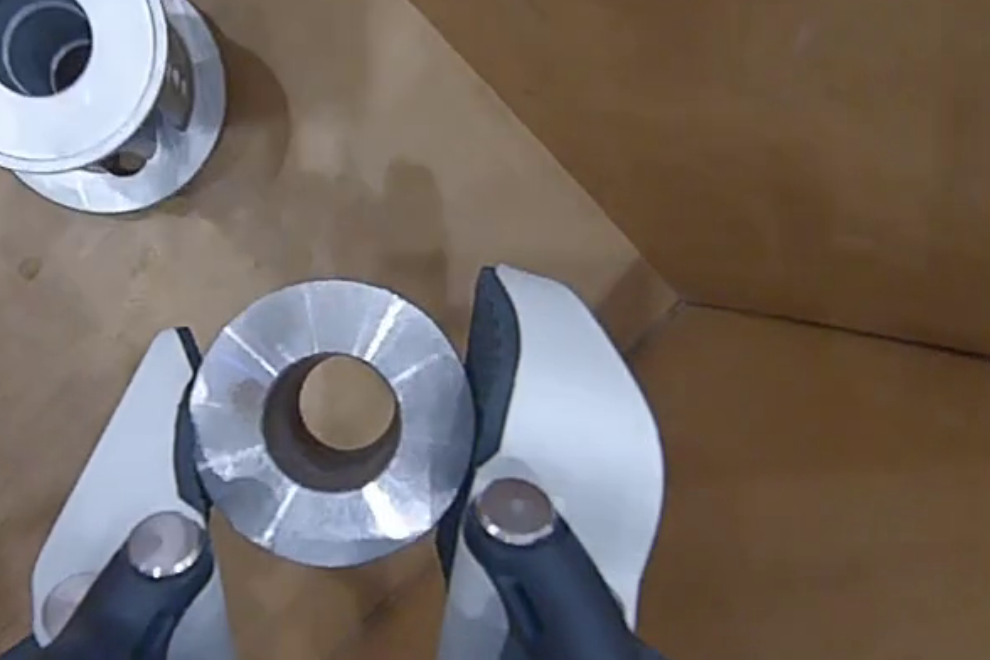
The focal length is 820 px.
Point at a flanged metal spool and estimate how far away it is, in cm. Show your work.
Location: (310, 500)
Edge pixels: (307, 281), (360, 562)
Size in the image = sqrt((360 - 307)**2 + (562 - 281)**2) = 286 px
Real size ~ 3.7 cm
Depth = focal length * real size / size in the image = 820 * 3.7 / 286 = 10.6 cm
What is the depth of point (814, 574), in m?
0.132
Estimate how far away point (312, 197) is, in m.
0.212
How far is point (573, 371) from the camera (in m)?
0.099
